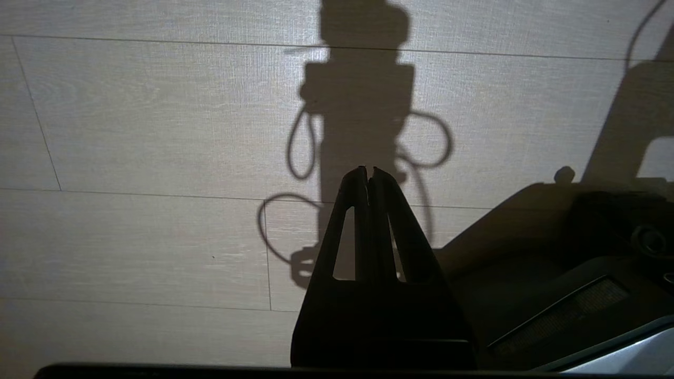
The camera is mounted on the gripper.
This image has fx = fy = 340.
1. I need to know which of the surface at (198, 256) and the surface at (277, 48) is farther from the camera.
The surface at (198, 256)
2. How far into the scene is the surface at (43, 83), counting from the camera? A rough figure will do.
421 mm
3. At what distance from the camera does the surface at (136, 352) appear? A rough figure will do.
606 mm
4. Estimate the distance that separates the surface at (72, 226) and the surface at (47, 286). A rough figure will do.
139 mm
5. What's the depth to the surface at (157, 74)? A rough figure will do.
412 mm
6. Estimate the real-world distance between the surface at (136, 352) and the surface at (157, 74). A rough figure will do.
492 mm
